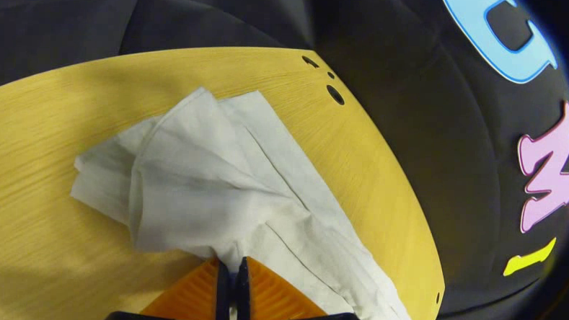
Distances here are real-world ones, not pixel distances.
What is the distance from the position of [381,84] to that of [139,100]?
1.584ft

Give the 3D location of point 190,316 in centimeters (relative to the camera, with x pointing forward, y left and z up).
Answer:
(6.5, 3.2, -7.0)

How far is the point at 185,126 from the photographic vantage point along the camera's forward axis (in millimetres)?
164

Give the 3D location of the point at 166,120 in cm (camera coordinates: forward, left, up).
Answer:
(15.4, 8.8, 3.4)

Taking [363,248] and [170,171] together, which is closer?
[170,171]

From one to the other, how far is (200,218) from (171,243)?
0.087 feet

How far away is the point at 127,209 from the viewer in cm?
10.8

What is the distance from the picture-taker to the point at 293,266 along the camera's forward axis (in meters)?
0.174

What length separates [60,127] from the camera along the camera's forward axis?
9.8cm

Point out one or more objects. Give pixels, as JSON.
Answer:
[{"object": "wooden table", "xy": [11, 185]}]

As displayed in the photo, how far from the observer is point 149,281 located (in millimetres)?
100

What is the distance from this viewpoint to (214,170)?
163 millimetres

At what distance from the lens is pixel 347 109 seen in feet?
1.491

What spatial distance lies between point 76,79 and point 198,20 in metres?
0.424

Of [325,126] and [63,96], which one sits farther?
[325,126]

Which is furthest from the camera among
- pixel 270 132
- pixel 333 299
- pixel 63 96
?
pixel 270 132

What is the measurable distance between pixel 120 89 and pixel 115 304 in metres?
0.178

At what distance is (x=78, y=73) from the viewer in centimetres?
11.8
